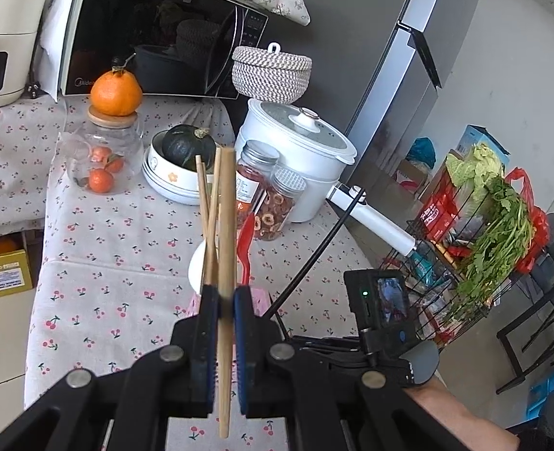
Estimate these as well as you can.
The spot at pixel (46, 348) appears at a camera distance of 0.22 meters.
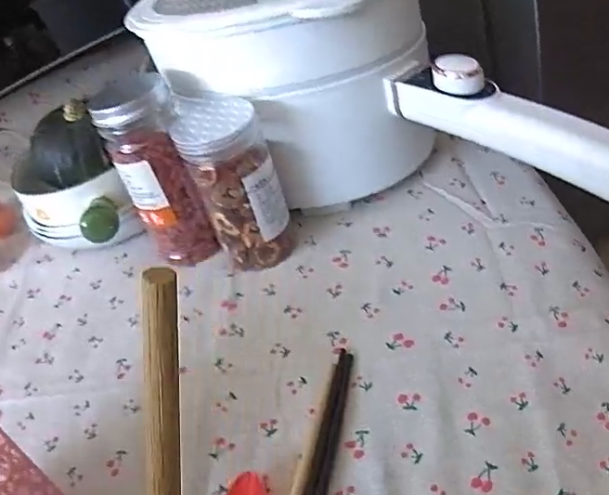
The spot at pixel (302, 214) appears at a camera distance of 0.47 meters.
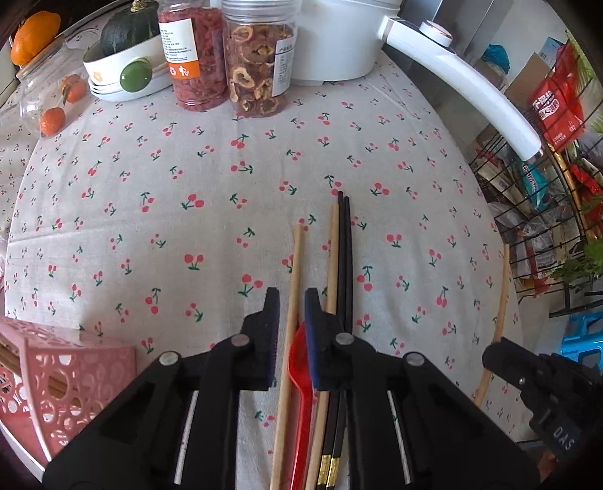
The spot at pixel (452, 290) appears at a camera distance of 0.16 meters.
